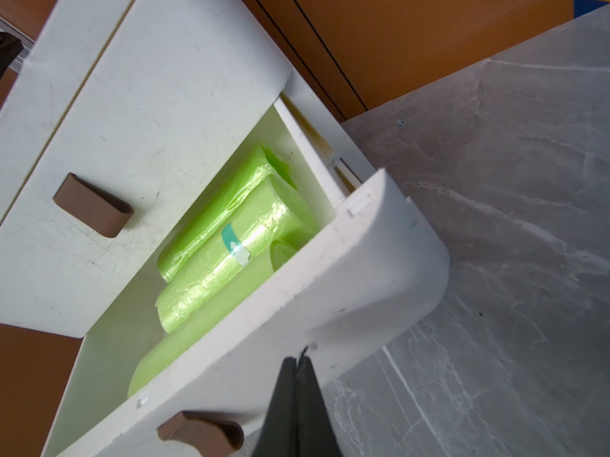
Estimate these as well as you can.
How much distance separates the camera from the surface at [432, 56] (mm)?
290 mm
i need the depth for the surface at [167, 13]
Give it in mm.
115 mm
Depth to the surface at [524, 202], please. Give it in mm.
190 mm
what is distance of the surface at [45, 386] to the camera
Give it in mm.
407 mm
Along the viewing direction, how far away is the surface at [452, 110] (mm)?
264 mm
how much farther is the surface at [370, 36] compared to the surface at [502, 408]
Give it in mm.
133 mm
